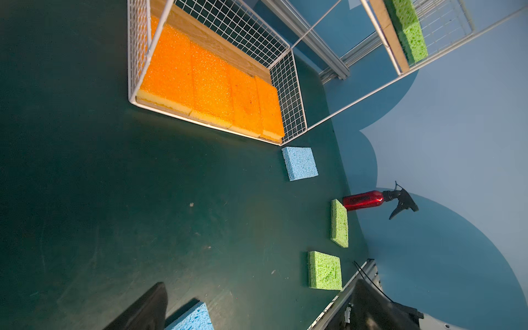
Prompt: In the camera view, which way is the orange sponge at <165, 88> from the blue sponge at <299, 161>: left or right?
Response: Left.

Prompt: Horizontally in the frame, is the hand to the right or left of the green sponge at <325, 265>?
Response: Left.

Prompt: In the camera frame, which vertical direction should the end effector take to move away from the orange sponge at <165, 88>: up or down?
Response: Down.

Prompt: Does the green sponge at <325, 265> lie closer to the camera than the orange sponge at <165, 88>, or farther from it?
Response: Farther.

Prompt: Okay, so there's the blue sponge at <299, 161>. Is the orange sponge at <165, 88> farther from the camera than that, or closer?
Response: Closer.

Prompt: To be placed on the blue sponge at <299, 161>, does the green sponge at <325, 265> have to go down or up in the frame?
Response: Up.

